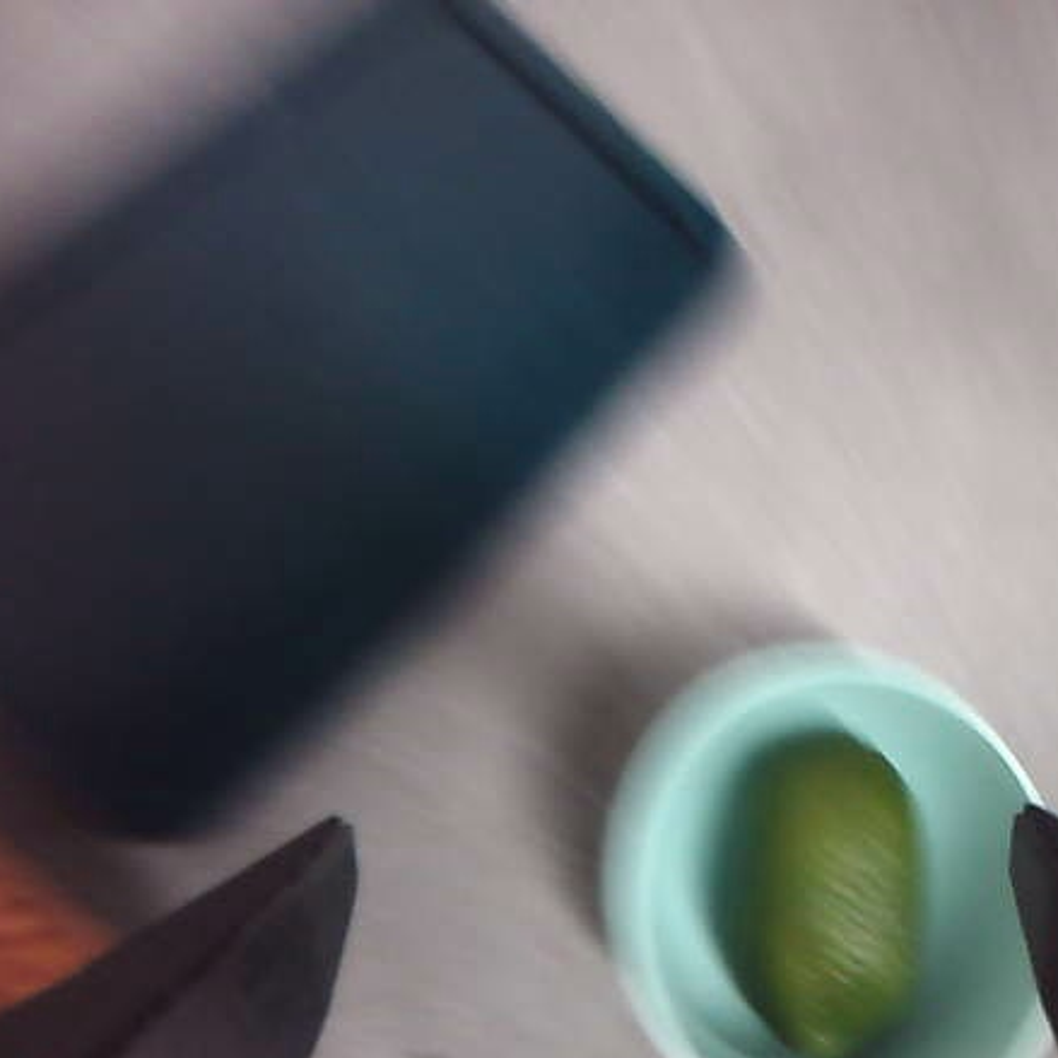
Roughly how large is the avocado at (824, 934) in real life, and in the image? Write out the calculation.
Real size ≈ 8.6 cm
Edges: (809, 1057), (850, 737)
Size in the image = sqrt((850 - 809)^2 + (1057 - 737)^2) = 323 px
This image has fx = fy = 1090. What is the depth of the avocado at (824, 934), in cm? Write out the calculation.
Depth = focal length * real size / size in the image = 1090 * 8.6 / 323 = 29.0 cm
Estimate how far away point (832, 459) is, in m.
0.38
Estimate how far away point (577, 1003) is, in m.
0.32
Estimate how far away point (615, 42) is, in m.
0.39
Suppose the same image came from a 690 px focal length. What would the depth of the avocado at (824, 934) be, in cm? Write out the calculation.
Depth = focal length * real size / size in the image = 690 * 8.6 / 323 = 18.4 cm
